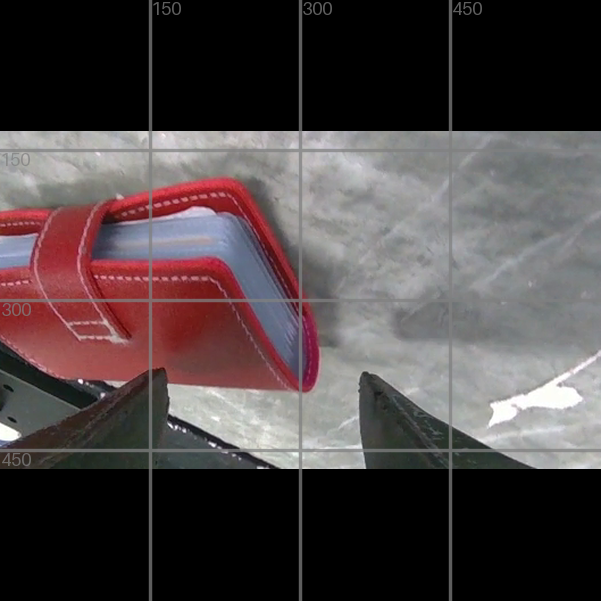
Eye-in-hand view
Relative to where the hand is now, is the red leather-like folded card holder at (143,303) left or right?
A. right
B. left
B. left

